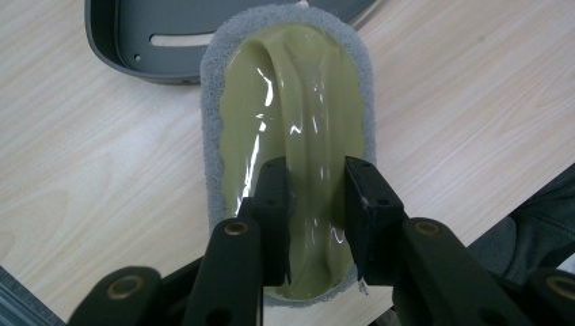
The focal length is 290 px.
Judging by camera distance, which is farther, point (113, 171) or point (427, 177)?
point (427, 177)

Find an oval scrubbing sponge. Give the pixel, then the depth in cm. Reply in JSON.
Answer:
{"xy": [292, 87], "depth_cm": 9.3}

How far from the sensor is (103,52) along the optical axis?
0.18 meters

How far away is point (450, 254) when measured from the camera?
2.43 inches

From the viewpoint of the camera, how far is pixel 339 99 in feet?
0.32

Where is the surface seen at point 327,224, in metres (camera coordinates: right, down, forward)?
(0.014, 0.021, 0.099)

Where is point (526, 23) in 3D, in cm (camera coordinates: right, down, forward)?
(20.5, -11.8, 24.8)

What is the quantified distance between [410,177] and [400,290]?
19.6cm

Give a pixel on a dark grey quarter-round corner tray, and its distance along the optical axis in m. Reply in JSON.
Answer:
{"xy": [143, 34], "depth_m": 0.205}

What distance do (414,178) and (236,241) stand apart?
0.22 m

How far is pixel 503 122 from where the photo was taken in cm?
25.9

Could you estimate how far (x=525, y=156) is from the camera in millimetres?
268

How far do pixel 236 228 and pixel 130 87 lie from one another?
18.3 centimetres

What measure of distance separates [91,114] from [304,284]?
0.641 ft

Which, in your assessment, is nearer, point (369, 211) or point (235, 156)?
point (369, 211)

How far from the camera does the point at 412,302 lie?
0.07 meters

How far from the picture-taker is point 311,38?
0.10 m

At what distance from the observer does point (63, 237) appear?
0.22 meters
